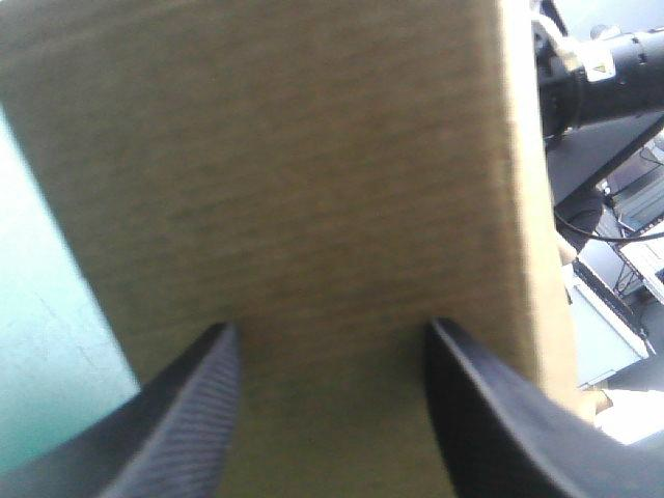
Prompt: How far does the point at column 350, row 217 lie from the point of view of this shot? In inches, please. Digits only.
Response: 4.4

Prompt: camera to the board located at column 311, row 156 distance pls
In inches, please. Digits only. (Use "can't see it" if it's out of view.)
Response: 4.2

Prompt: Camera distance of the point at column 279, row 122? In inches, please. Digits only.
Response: 4.1

